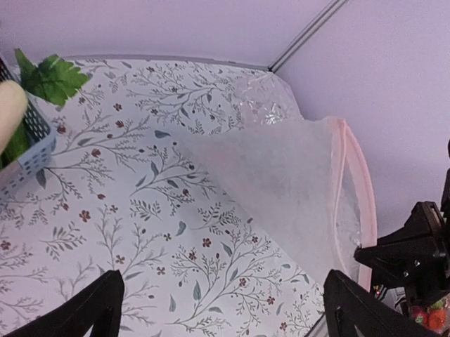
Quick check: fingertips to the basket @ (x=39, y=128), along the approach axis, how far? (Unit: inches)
8 inches
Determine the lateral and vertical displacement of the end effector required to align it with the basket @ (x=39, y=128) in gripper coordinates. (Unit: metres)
left: 0.25 metres and up: 0.02 metres
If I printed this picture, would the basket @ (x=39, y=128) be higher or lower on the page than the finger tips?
higher
